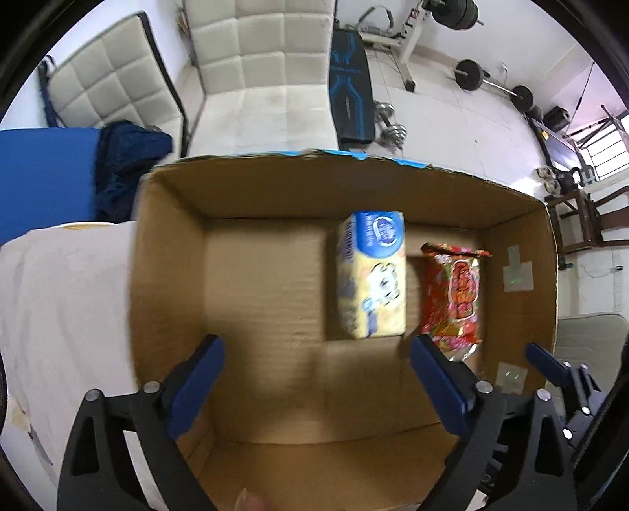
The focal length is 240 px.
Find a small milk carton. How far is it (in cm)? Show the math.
Position in the image: (370, 249)
Opposite edges: (370, 211), (372, 336)
Size in pixels = √((372 − 370)² + (336 − 211)²) = 125 px
Real size ≈ 8.9 cm
Depth = focal length × real size ÷ size in pixels = 240 × 8.9 ÷ 125 = 17.1 cm
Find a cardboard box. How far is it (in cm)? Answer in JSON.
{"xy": [313, 418], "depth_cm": 20.5}
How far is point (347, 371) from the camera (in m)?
0.216
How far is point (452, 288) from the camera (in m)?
0.193
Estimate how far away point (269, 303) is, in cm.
21.5
